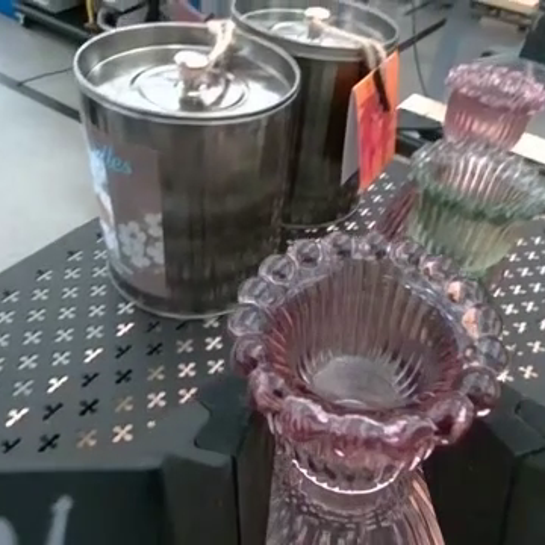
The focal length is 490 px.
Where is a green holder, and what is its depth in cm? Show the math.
Pixel: (477, 205)
Edges: (412, 160), (516, 232)
Apparent size = sqrt((516 - 412)**2 + (232 - 160)**2) = 126 px
Real size ~ 3.5 cm
Depth = focal length * real size / apparent size = 490 * 3.5 / 126 = 13.6 cm
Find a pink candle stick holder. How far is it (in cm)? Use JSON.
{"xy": [361, 364], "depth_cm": 9.6}
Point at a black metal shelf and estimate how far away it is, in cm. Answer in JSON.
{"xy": [41, 380], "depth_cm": 17.0}
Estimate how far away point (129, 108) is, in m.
0.147
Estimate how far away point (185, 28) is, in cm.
18.6
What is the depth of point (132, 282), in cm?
19.3
